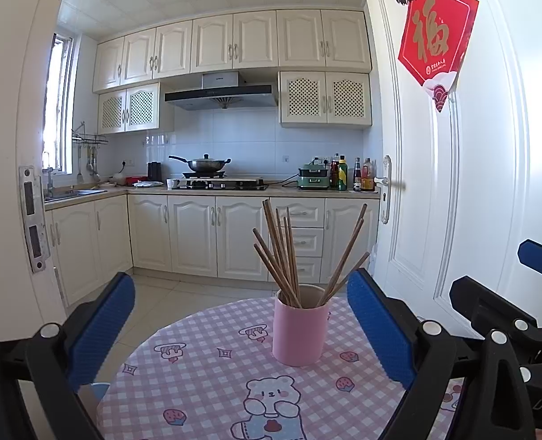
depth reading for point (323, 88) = 204 centimetres
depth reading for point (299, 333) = 37 centimetres
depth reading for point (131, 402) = 27 centimetres
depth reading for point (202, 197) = 205 centimetres
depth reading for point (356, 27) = 179 centimetres
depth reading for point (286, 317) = 37 centimetres
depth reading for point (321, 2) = 172 centimetres
